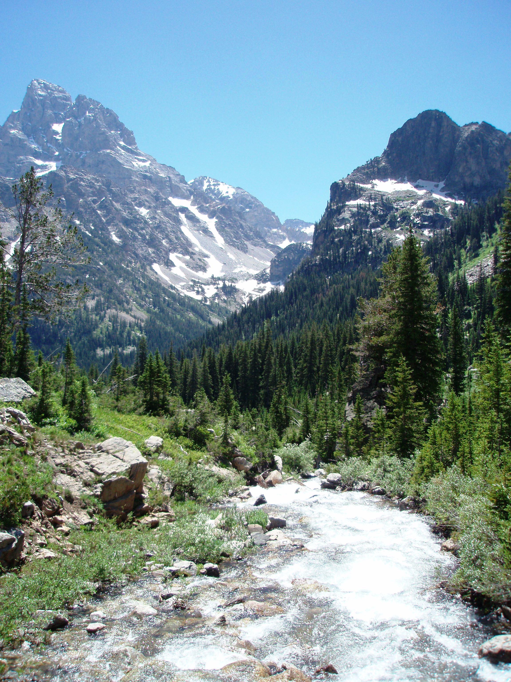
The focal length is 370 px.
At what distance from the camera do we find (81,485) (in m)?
12.5

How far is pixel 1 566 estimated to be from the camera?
779 centimetres

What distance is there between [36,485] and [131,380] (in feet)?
123

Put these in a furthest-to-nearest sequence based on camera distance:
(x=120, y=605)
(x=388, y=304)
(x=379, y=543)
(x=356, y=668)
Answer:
(x=388, y=304) → (x=379, y=543) → (x=120, y=605) → (x=356, y=668)

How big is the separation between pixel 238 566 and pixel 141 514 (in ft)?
15.2

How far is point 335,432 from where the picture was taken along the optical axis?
31.8m

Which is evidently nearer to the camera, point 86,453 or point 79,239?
point 86,453

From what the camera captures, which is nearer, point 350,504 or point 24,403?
point 24,403

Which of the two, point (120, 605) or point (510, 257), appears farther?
point (510, 257)

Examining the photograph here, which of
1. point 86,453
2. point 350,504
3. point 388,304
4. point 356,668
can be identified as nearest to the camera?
point 356,668

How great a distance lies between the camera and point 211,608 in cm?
851

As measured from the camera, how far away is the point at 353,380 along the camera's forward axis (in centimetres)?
7019

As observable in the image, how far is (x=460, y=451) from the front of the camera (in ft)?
46.3

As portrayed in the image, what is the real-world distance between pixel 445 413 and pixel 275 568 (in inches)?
406

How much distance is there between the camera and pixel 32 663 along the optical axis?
6176 mm

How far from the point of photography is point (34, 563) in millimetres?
8500

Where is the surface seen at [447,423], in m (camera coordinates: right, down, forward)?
(8.22, 3.53, 15.88)

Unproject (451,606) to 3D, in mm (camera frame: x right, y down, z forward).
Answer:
(4229, 5733, 8016)

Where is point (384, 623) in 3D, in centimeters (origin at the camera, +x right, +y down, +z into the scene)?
(267, 585, 769)

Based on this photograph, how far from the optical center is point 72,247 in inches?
875

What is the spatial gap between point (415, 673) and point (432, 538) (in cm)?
635

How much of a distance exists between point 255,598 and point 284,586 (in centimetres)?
98

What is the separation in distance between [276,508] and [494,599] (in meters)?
12.0
